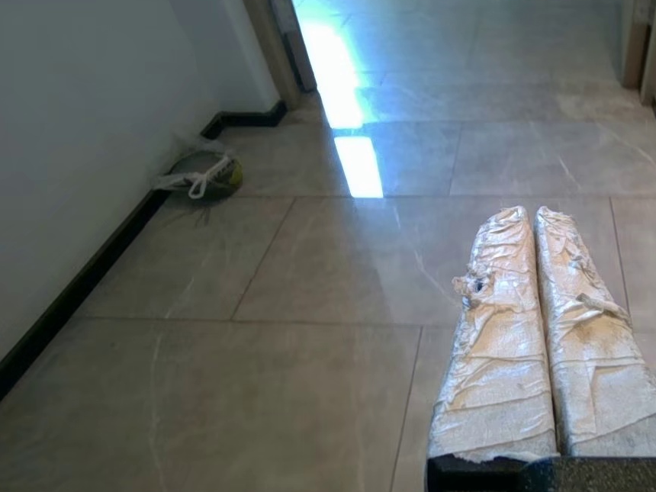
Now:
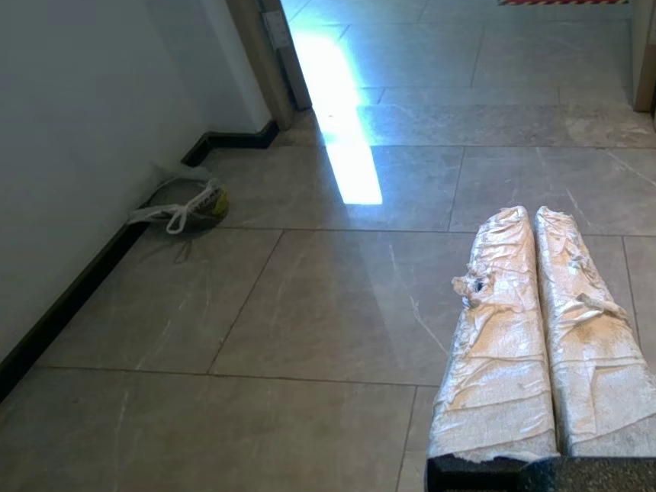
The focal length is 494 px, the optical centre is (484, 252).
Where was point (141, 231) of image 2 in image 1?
[163, 200]
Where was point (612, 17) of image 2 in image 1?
[602, 3]
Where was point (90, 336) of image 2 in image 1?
[121, 291]
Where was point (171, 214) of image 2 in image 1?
[192, 182]
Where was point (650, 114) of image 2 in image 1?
[636, 89]
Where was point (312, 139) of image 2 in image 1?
[318, 118]
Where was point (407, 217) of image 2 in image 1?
[410, 184]
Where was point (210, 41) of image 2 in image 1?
[223, 24]
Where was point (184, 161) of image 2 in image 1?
[203, 134]
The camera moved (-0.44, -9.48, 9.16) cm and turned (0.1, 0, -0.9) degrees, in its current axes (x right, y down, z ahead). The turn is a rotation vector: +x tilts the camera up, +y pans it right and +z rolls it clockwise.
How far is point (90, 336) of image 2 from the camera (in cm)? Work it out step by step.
Same point in image 1: (121, 291)
Lens distortion: small
Without the rotation = (121, 291) rotated by (-0.1, 0, 0.9) degrees = (120, 286)
Parallax in y = 286 - 336 = -50 px
Pixels from centre = 286 - 252 = 34 px
Depth = (focal length * move down - pixels from centre * move ahead) / parallax = (494 * (-9.48) - 34 * 9.16) / (-50) = (-4683.12 - 311.44) / (-50) = -4994.56 / (-50) = 99.9 cm
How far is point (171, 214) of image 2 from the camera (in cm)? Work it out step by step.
Same point in image 1: (192, 182)
Lens distortion: small
Without the rotation = (192, 182) rotated by (-0.1, 0, 0.9) degrees = (193, 178)
Parallax in y = 178 - 214 = -36 px
Pixels from centre = 178 - 252 = -74 px
Depth = (focal length * move down - pixels from centre * move ahead) / parallax = (494 * (-9.48) - (-74) * 9.16) / (-36) = (-4683.12 - (-677.84)) / (-36) = -4005.28 / (-36) = 111.3 cm
